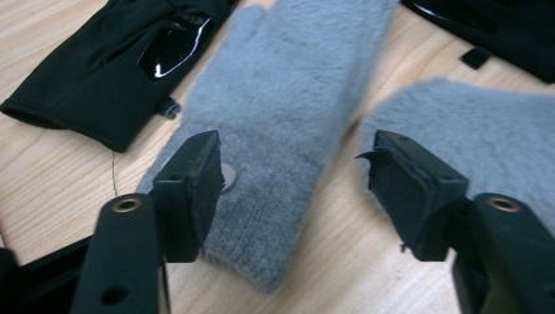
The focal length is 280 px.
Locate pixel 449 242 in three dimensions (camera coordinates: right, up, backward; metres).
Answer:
(0.045, -0.022, -0.073)

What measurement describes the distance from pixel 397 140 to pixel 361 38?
10.3 cm

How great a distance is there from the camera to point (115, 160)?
16.8cm

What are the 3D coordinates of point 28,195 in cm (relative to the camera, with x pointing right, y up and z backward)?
(-14.2, -2.2, -16.0)

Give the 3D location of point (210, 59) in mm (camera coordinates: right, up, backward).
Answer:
(-47, 68, -199)

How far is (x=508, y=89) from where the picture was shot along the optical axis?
18.0 cm

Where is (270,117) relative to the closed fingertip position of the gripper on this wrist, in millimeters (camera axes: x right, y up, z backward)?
(-13, 25, -22)

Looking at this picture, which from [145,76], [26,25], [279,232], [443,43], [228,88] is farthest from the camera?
[26,25]

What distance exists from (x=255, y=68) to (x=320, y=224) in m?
0.089

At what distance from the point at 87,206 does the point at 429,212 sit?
0.168m

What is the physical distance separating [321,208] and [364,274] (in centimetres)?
3.8

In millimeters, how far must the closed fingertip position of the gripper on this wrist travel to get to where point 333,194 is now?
49

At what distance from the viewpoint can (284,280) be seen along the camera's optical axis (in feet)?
0.449

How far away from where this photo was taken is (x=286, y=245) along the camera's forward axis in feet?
0.402

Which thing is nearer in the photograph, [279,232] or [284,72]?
[279,232]

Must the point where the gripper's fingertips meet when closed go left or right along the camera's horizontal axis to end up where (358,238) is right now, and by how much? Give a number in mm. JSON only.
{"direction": "right", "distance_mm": 31}

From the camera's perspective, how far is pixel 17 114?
0.566 ft

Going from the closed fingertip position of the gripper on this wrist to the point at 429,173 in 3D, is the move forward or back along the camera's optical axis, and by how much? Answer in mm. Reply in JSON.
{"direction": "back", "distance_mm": 38}

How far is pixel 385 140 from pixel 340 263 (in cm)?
7.3

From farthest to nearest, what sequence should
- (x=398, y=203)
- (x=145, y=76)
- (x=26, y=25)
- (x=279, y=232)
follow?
(x=26, y=25) → (x=145, y=76) → (x=279, y=232) → (x=398, y=203)

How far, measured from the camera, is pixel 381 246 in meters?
0.142

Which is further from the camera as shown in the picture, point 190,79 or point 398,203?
point 190,79

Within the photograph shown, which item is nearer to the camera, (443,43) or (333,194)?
(333,194)

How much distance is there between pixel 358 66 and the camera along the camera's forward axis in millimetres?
168

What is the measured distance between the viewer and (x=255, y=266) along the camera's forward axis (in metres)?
0.119

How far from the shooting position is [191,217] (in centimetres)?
7.2
